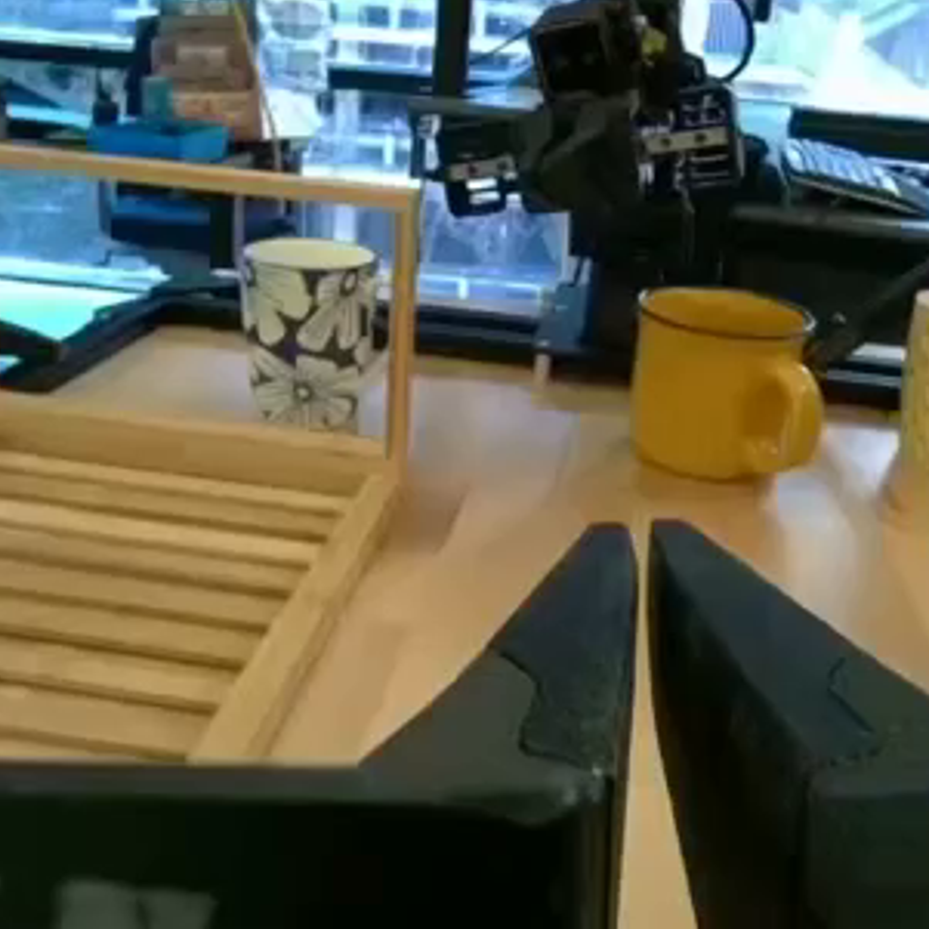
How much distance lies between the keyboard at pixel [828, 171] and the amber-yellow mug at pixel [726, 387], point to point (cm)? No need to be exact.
79 cm
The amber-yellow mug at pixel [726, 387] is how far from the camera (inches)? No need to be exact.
23 in
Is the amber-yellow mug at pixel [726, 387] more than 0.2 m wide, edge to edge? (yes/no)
No
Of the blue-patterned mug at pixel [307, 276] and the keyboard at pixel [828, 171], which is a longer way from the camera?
The keyboard
